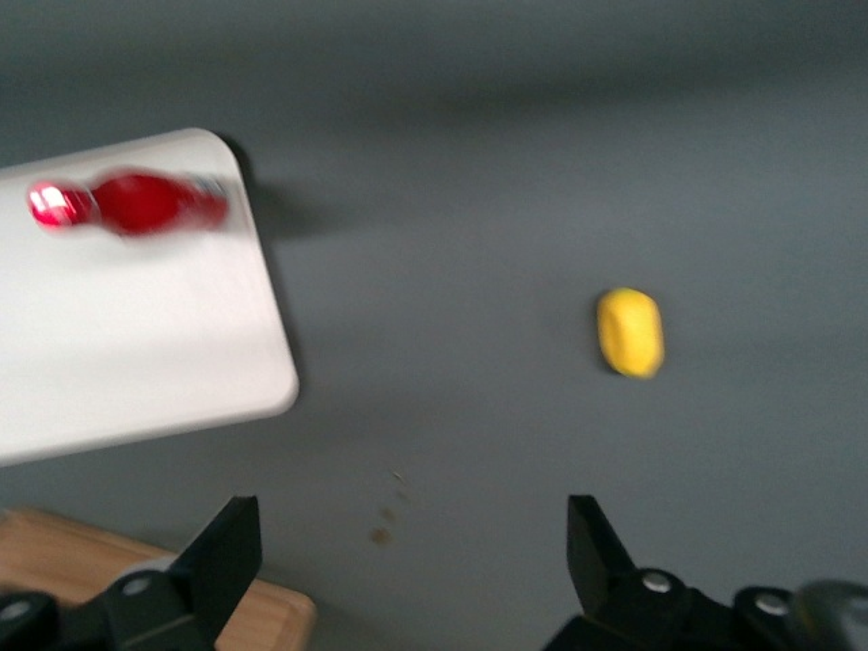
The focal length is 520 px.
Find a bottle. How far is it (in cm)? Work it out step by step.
Location: (130, 202)
Endpoints: (127, 170), (127, 235)
Size in pixels = 235 - 170 = 65 px
True size ≈ 4.2 cm
Distance from the camera = focal length · true size / size in pixels = 520 · 4.2 / 65 = 33.6 cm
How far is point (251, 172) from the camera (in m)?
0.463
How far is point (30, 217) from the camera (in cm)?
47.1
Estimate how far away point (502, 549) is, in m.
0.550
